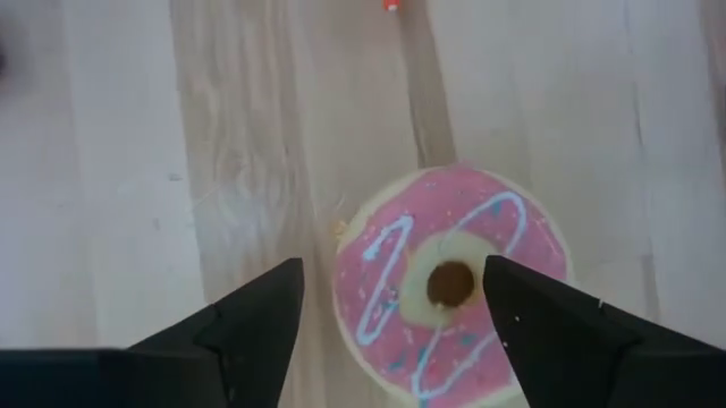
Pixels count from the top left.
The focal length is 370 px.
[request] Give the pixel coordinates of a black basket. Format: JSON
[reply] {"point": null}
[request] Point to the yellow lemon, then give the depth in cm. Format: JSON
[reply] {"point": null, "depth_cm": null}
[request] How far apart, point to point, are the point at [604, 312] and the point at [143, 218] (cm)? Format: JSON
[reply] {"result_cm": 15.4}
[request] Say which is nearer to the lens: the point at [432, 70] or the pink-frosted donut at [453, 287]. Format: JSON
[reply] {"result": "pink-frosted donut at [453, 287]"}
